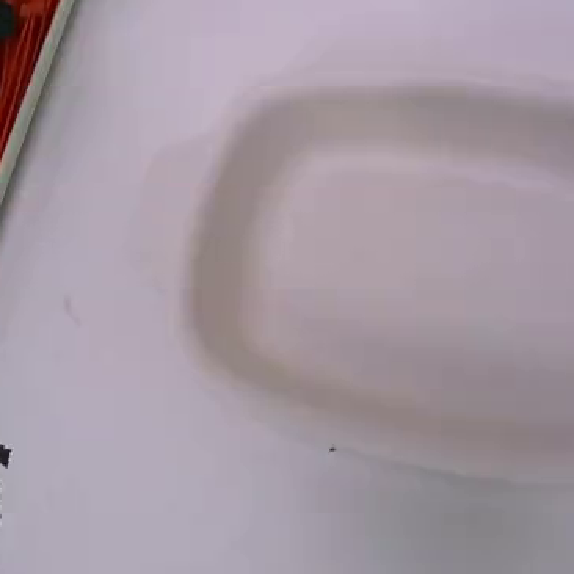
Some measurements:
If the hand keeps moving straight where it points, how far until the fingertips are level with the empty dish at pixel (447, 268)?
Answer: It's 15.8 centimeters.
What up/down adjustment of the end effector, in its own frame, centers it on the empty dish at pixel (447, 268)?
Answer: The gripper should go 5.0 centimeters down.
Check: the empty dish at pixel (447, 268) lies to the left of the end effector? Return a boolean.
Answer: False
